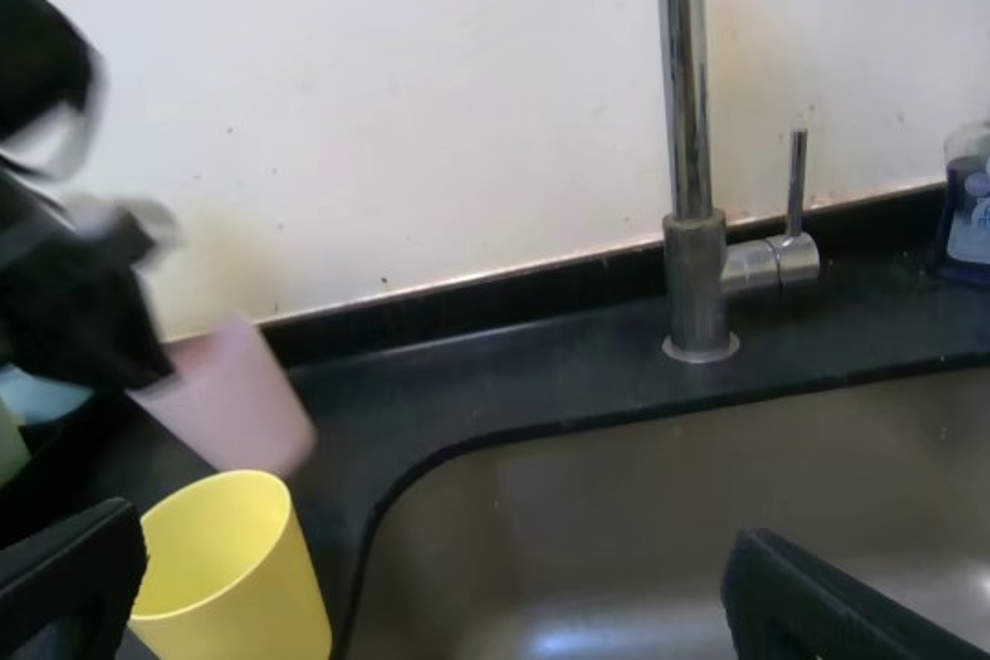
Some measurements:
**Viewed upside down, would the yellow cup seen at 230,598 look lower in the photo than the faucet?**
no

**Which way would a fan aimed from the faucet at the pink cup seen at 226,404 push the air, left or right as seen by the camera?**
left

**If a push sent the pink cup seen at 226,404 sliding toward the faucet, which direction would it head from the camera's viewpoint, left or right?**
right

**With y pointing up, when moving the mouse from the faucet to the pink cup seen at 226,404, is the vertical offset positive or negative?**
negative

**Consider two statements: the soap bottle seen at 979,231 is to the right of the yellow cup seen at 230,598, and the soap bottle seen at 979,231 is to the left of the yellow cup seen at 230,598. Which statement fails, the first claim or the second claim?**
the second claim

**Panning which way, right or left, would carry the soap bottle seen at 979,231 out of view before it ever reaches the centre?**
left

